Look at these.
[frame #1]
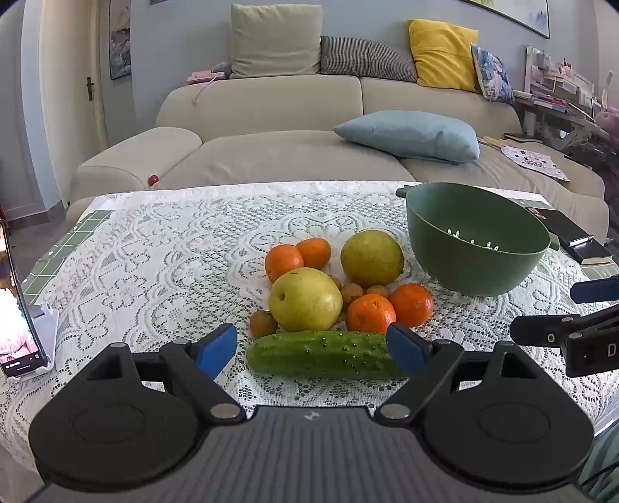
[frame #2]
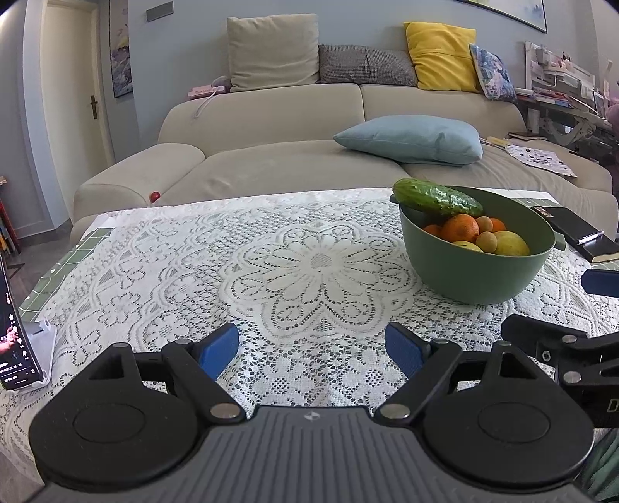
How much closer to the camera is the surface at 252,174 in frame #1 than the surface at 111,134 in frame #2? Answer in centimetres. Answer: 152.1 cm.
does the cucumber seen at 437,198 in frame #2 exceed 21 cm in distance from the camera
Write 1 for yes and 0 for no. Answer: 1
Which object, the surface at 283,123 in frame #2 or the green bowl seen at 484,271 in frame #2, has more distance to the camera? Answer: The surface at 283,123 in frame #2.
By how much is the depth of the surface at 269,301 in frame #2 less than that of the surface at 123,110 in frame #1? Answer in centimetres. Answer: 173.1 cm.
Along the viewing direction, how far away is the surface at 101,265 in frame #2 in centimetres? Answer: 40.2 cm.
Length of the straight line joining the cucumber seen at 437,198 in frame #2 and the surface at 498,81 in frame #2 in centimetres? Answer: 145.0 cm.
